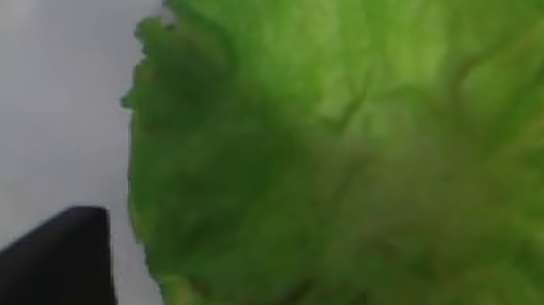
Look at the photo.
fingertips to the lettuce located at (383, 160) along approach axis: 1.6 inches.
